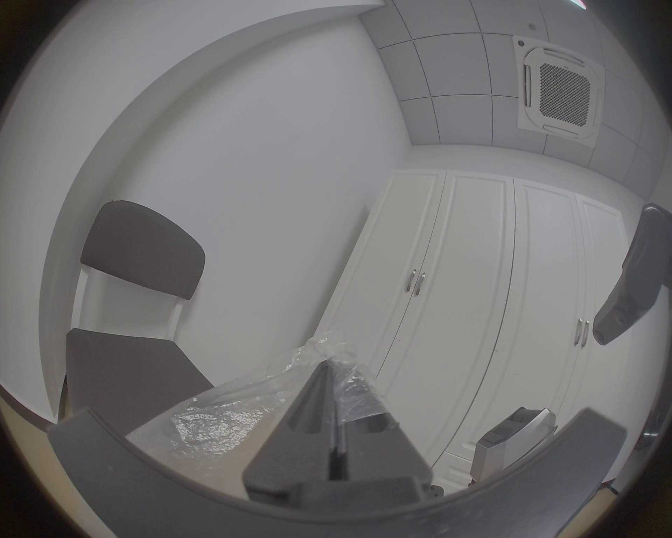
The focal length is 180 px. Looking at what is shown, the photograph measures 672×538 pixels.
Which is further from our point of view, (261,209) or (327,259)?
(327,259)

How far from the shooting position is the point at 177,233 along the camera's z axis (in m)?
0.433

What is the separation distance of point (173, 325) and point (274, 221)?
24.31 inches

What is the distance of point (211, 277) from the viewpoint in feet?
2.172

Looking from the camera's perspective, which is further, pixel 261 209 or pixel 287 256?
pixel 287 256

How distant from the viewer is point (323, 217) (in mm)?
1072

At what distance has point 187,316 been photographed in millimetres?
605

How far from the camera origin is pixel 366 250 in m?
0.986

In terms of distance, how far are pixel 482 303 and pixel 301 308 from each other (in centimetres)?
97.2

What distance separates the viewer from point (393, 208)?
3.278ft

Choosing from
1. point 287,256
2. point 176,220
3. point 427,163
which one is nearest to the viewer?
point 176,220

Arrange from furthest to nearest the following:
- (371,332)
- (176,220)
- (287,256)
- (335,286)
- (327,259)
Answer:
1. (335,286)
2. (327,259)
3. (287,256)
4. (371,332)
5. (176,220)

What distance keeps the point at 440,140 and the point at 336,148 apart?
1465mm

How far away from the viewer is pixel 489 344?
530 mm

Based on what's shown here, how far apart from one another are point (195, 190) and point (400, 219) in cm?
96.9

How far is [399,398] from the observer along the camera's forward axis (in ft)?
2.034

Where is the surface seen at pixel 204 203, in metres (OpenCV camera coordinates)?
(-0.501, -0.250, 0.569)

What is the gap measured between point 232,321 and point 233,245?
0.363 m

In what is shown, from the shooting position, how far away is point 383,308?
81.5 centimetres

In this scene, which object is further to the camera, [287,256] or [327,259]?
[327,259]

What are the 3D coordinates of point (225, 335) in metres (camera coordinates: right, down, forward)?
(-0.538, 0.316, 0.760)

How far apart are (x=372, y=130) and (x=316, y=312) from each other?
1.481 metres

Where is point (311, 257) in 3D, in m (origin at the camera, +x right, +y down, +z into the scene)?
(-0.154, -0.075, 1.083)
